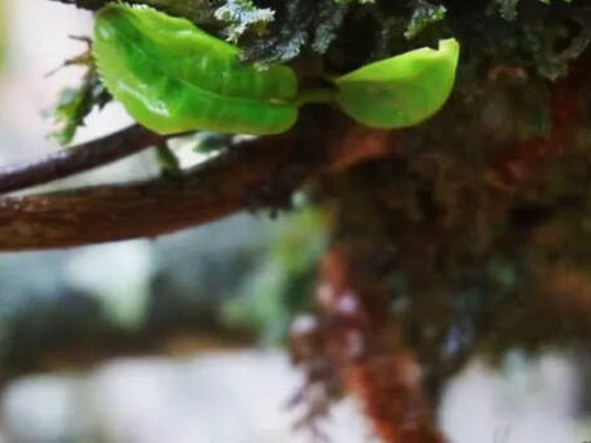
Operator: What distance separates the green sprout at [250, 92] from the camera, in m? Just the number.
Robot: 0.149
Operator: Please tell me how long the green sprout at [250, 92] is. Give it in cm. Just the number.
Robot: 3.5
